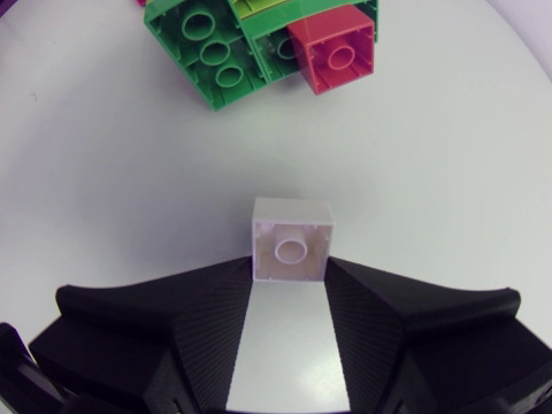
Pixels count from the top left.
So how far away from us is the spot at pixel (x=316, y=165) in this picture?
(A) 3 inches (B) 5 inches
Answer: B
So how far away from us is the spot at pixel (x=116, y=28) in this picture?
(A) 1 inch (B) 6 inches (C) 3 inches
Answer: B
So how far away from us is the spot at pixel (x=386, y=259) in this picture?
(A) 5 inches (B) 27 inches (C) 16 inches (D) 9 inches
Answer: A
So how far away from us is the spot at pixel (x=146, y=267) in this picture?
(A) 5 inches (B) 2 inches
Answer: A
